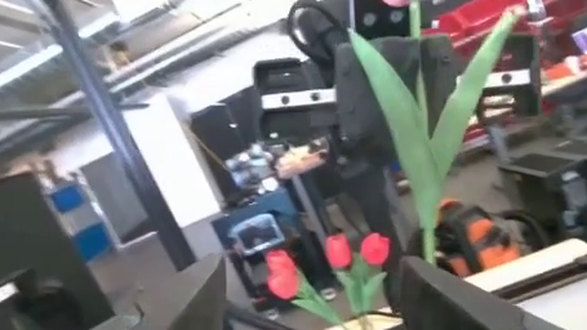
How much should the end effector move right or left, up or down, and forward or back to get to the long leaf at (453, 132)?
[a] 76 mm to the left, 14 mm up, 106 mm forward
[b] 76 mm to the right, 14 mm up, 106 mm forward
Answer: b
